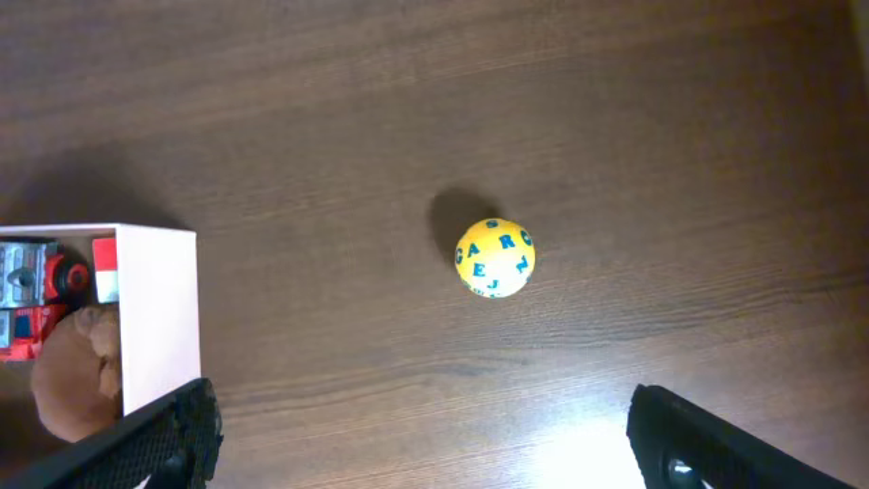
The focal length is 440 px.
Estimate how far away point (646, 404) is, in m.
0.090
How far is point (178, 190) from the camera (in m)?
0.399
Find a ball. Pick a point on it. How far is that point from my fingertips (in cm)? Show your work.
Where the fingertips would meet: at (429, 404), depth ≈ 9.5 cm
Ball: at (496, 245), depth ≈ 34.3 cm
Ahead = object depth - fingertip depth = 34.3 - 9.5 = 24.8 cm
Right of the fingertips ≈ 5.1 cm
Down from the fingertips ≈ -3.3 cm
Distance = √(ahead² + right² + down²) = √(24.8² + 5.1² + (-3.3)²) = 25.5 cm
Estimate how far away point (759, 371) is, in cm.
41.2
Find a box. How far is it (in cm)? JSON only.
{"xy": [158, 304], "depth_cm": 33.7}
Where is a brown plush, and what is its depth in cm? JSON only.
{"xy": [76, 368], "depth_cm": 32.4}
